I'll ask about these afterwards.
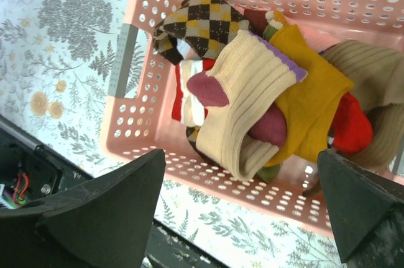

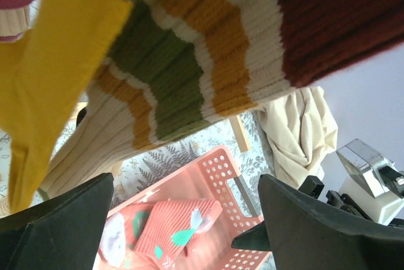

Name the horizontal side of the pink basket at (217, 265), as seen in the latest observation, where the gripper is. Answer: left
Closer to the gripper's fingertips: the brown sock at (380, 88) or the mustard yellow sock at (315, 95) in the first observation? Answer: the mustard yellow sock
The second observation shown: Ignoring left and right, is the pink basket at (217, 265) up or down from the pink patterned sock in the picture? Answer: down
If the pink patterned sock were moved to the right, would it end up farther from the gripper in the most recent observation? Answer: no
